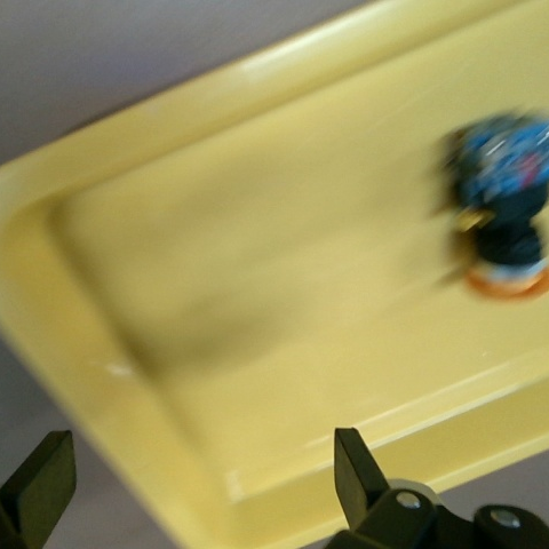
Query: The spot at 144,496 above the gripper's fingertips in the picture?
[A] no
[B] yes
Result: A
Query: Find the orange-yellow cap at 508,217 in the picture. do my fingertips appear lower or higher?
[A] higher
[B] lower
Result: B
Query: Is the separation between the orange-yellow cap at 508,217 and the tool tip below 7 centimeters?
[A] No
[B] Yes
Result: A
